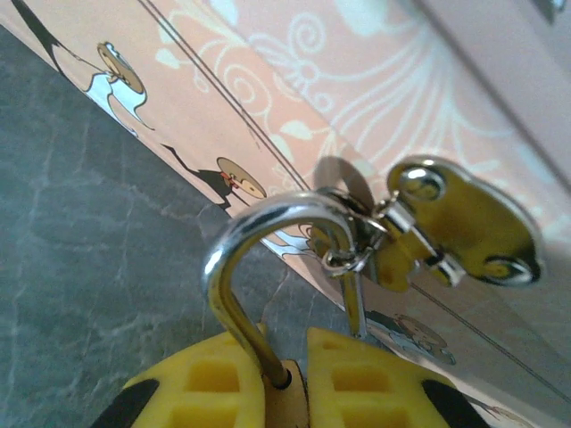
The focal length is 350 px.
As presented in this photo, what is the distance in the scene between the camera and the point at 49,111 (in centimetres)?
9.2

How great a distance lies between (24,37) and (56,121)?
0.022m

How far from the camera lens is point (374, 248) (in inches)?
2.52

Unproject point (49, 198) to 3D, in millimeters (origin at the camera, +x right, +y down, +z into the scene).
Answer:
(-62, -3, 89)

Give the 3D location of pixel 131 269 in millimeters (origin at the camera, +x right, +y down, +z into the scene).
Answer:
(-43, 16, 94)

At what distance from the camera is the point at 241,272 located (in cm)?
10.7

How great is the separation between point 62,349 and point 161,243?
0.035 meters

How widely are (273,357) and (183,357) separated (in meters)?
0.019

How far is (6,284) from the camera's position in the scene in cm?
8.3

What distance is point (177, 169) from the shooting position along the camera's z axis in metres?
0.101

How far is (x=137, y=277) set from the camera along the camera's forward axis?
9.5 cm

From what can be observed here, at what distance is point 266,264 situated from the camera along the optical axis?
0.111 metres

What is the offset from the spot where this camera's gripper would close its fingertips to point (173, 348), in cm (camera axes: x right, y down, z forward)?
(-3.2, 0.3, 0.3)

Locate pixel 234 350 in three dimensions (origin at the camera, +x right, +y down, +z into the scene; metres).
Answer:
(-0.012, 0.030, 0.076)

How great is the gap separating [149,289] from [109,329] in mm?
14

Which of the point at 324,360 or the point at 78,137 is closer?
the point at 324,360

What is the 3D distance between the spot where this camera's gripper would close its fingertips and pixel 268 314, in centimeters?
1.7

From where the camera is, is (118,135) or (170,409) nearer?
(170,409)

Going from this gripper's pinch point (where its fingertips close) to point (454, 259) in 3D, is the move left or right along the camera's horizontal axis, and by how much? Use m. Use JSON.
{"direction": "right", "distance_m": 0.026}

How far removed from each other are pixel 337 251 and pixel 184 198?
5.6 cm

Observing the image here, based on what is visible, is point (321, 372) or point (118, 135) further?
point (118, 135)

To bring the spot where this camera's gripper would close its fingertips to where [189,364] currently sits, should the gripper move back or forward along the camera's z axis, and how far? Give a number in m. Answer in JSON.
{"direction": "back", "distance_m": 0.022}

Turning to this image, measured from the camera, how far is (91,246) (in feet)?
0.299

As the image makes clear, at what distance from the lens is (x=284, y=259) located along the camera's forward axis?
0.362 feet

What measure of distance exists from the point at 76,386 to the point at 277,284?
0.059 m
